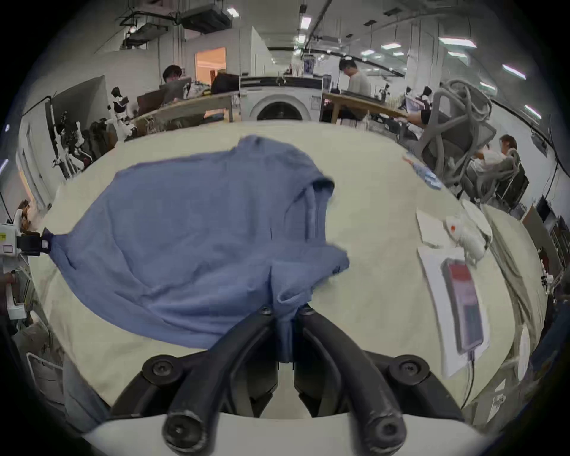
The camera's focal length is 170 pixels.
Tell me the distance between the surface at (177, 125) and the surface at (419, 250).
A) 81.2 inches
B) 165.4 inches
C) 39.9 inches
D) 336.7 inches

A

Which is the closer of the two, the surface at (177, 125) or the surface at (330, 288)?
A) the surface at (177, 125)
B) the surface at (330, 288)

B

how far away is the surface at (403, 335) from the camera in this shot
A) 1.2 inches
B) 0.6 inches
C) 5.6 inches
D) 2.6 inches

C

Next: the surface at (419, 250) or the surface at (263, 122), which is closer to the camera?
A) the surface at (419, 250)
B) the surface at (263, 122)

A

